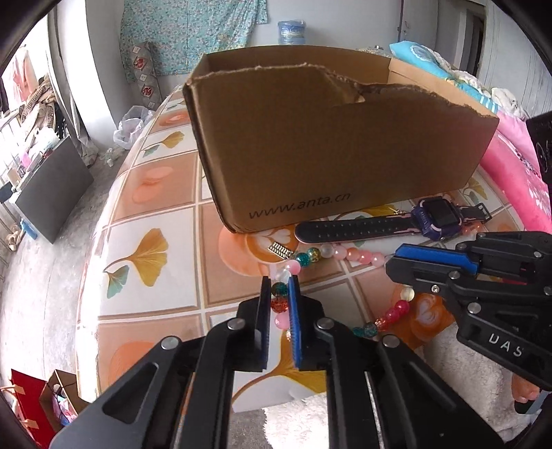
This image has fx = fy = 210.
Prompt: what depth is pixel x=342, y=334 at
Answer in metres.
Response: 0.068 m.

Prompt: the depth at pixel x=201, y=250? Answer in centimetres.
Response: I'd estimate 15.5 cm.

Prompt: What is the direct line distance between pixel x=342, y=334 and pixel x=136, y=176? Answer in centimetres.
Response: My estimate is 26.8 cm.

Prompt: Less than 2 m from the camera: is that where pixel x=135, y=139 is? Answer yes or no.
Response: yes

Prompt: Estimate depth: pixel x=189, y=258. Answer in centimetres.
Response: 15.1 cm.

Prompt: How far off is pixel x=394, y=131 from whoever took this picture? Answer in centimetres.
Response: 10.9 cm.

